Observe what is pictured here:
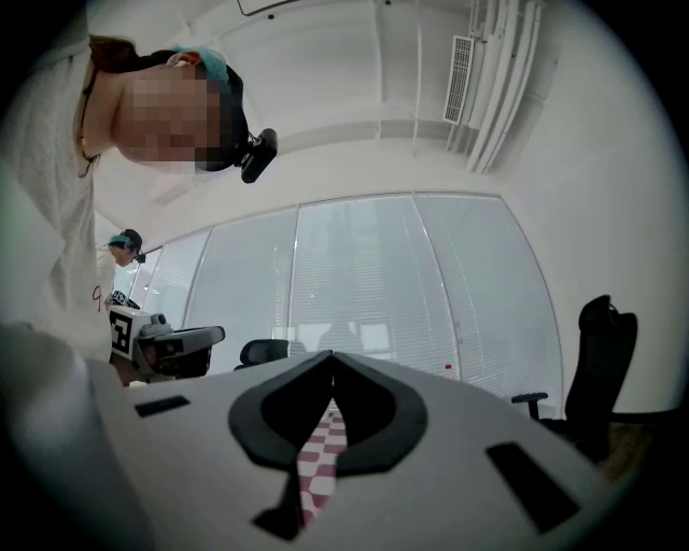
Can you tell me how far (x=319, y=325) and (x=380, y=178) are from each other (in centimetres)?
150.7

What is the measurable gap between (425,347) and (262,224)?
1671mm

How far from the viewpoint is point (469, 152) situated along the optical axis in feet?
4.990

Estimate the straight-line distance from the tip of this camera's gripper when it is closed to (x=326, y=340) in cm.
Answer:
95.4

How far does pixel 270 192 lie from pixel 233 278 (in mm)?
1043

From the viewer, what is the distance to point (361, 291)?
1.083 metres

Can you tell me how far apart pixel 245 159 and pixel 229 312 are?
125.8 centimetres

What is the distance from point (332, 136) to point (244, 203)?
1450 mm

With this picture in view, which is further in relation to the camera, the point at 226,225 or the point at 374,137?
the point at 374,137

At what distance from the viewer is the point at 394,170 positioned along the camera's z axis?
152.9cm

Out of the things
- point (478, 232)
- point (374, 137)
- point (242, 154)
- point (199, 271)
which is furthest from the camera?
point (374, 137)

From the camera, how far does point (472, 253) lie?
3.484ft

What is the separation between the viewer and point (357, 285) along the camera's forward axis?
110.1cm

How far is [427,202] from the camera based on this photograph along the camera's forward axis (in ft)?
4.294

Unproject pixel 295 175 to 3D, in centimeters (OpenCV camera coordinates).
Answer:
(-49.9, -113.9, 169.9)

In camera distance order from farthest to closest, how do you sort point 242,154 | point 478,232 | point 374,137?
1. point 374,137
2. point 478,232
3. point 242,154

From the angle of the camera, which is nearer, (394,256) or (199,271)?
(394,256)

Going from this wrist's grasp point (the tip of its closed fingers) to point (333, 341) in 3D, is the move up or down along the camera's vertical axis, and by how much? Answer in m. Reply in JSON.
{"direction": "down", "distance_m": 0.375}

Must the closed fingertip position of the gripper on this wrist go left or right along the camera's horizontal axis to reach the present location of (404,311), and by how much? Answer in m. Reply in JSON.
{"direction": "right", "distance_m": 0.429}

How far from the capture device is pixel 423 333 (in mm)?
915

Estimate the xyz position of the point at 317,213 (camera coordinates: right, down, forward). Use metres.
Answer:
(-0.193, -0.544, 1.416)

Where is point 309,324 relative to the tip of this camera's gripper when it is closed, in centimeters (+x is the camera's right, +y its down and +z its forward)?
(-18.4, 28.3, 93.2)

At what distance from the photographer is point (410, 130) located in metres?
1.678

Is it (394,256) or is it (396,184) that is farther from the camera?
(396,184)

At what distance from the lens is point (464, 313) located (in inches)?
35.81

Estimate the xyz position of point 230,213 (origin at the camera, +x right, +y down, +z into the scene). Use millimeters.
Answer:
(-1232, -689, 1610)

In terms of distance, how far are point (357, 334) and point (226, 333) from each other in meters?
0.980
